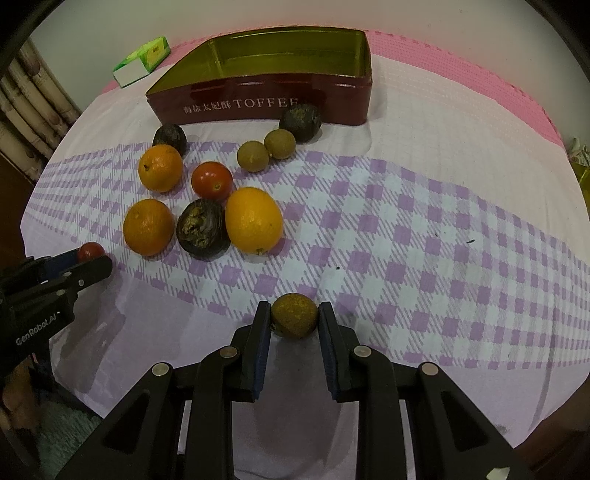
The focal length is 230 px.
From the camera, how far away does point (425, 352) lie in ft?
0.378

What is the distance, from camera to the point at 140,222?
5.16 inches

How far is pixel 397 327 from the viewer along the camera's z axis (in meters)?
0.123

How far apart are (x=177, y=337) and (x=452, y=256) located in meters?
0.198

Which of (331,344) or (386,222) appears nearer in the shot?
(331,344)

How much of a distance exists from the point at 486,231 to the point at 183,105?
296mm

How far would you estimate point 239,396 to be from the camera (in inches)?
2.52

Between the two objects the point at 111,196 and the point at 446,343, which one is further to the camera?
the point at 111,196

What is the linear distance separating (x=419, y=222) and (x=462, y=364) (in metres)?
0.105

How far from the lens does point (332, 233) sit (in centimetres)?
14.6

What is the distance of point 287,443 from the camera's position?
0.347 feet

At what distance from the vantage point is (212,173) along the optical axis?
14.2cm

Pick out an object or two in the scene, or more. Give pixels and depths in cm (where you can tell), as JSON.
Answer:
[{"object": "pink mat", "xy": [460, 62]}, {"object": "tablecloth", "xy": [423, 229], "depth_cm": 14.0}, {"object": "small brown-green round fruit", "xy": [294, 315], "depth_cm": 11.0}, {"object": "open red toffee tin", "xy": [266, 101], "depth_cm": 16.4}, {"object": "curtain", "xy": [26, 99]}]

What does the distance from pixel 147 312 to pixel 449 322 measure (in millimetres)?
212

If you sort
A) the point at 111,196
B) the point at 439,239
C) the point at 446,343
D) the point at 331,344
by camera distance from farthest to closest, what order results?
1. the point at 111,196
2. the point at 439,239
3. the point at 446,343
4. the point at 331,344

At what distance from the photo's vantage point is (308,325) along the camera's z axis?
0.112 m

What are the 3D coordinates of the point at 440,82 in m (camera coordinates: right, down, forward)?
(0.210, -0.244, 0.206)

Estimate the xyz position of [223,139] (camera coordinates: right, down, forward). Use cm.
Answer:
(-6.5, -10.4, 18.5)
